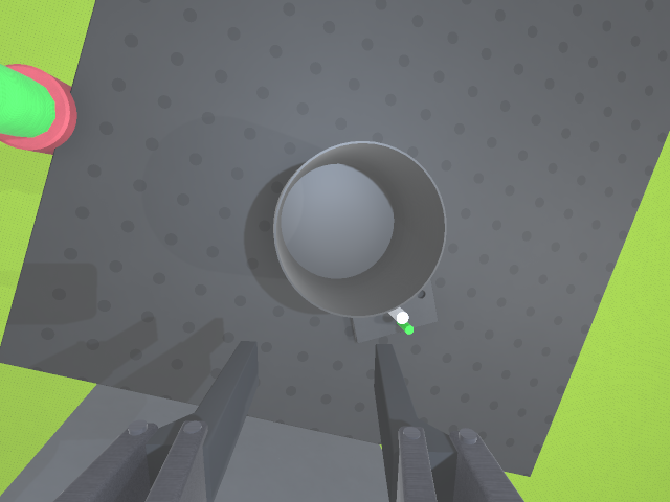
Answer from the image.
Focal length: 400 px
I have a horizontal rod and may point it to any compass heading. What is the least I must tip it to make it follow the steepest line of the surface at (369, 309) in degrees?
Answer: Roughly 89 deg.
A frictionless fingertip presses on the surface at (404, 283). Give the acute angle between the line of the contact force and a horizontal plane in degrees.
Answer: Roughly 1 deg.
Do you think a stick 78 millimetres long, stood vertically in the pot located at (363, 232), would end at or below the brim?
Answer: Yes.
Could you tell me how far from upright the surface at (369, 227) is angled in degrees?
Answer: Roughly 90 deg.
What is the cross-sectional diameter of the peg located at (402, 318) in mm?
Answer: Roughly 16 millimetres.
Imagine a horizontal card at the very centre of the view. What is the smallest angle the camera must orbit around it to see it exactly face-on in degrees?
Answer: Roughly 13 deg.
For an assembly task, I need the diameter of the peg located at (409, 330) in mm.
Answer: Roughly 11 millimetres.
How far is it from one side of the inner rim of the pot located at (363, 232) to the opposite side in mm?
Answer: Roughly 173 millimetres.
